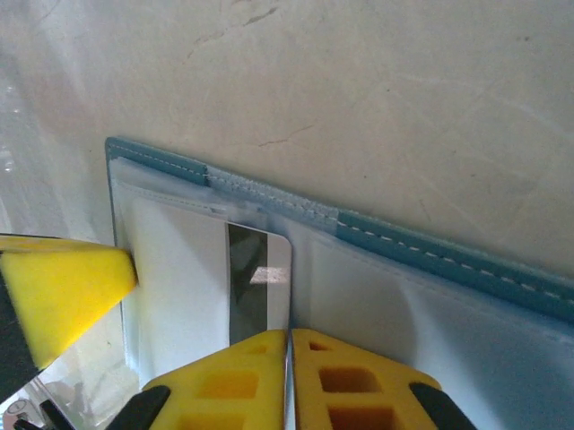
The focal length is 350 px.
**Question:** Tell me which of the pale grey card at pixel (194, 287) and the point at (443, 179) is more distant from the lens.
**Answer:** The pale grey card at pixel (194, 287).

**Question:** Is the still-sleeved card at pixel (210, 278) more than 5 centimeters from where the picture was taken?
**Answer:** Yes.

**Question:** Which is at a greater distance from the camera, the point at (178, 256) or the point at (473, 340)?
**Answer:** The point at (178, 256).

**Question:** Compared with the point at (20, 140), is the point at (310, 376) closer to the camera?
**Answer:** Yes.

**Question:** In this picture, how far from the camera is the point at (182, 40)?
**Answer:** About 9.4 centimeters.

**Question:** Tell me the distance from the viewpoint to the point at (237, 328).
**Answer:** About 10.5 centimeters.

